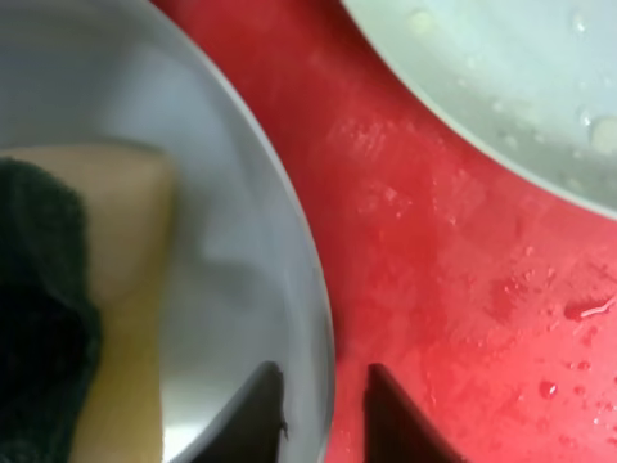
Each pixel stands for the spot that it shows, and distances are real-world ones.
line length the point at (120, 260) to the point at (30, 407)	0.037 m
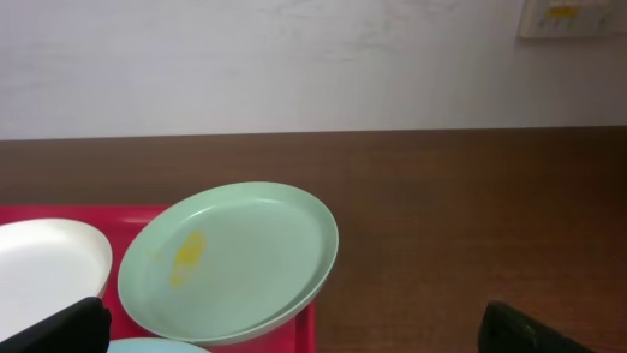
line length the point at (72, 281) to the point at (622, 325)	0.445 m
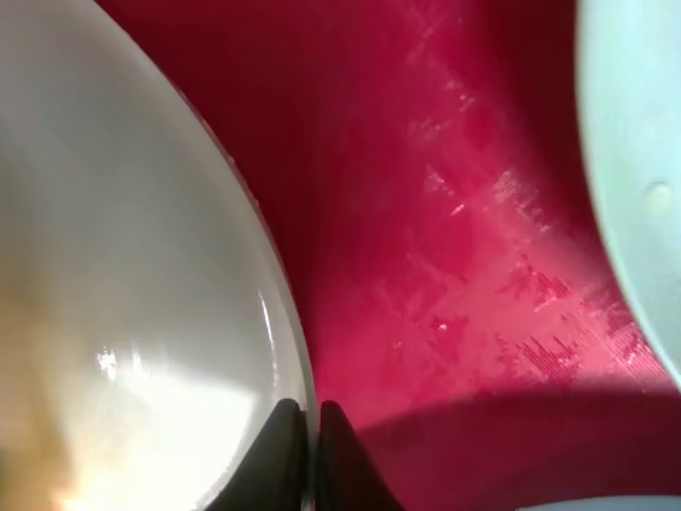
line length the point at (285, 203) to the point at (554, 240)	0.050 m
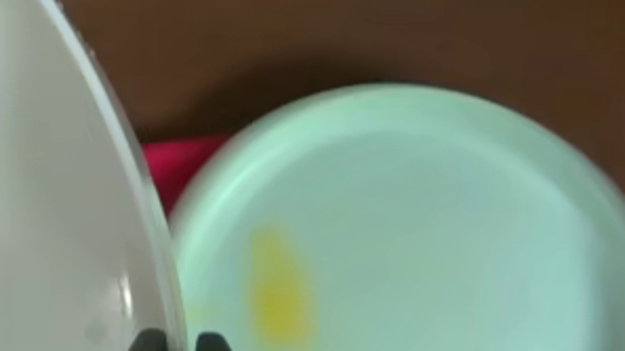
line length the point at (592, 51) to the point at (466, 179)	0.099 m
